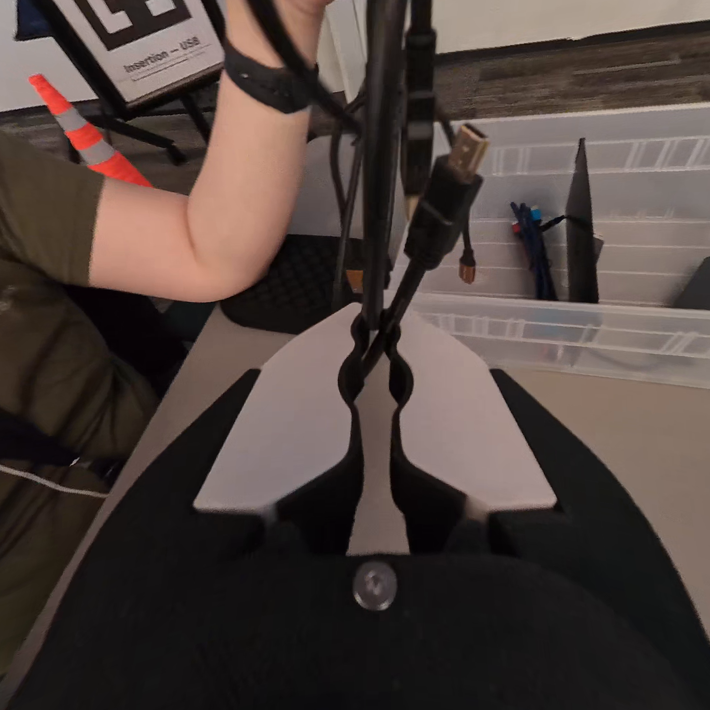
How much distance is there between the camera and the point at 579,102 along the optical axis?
1667 mm

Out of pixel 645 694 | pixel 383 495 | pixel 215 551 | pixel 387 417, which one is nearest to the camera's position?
pixel 645 694

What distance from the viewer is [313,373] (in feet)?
0.316

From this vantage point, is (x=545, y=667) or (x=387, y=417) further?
(x=387, y=417)

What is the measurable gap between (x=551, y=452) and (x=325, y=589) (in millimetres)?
49

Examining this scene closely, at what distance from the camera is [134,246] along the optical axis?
0.343m

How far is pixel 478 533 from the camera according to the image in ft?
0.198

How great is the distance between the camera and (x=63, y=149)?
2713mm

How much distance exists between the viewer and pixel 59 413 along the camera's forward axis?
0.369 metres

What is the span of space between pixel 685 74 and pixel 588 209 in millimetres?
2328

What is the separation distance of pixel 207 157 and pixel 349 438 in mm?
322

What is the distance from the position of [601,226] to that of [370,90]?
0.385m

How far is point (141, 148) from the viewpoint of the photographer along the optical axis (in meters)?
2.408

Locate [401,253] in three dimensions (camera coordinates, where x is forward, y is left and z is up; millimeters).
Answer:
(329, -44, 94)

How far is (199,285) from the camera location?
0.379 m

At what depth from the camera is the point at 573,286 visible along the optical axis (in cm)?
29.0

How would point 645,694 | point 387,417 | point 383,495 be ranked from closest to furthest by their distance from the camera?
point 645,694, point 383,495, point 387,417

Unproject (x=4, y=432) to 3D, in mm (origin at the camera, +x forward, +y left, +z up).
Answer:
(332, 287, -62)

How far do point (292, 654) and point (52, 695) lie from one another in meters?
0.029

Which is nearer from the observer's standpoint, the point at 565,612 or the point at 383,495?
the point at 565,612

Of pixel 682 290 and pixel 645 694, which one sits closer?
pixel 645 694

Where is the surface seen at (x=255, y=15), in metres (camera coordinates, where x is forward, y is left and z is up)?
(0.088, 0.025, 0.085)

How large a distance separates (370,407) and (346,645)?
0.265 metres
